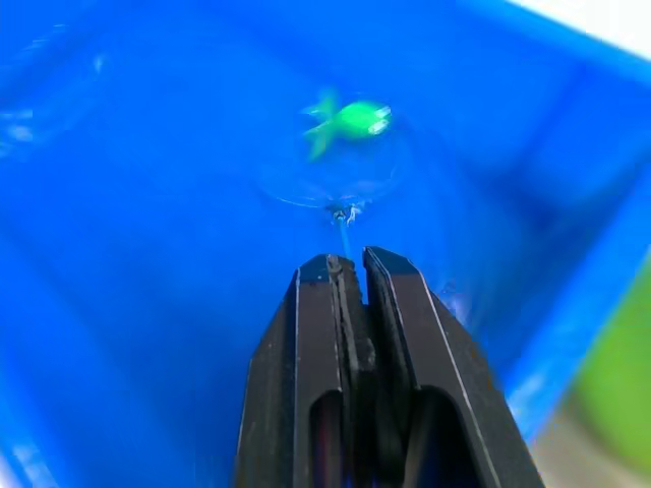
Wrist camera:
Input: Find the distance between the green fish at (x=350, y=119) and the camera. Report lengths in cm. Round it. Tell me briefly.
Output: It's roughly 18 centimetres from the lens.
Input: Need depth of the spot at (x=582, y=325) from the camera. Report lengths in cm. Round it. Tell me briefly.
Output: It's about 9 centimetres away.
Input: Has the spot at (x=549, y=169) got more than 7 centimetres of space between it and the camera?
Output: yes
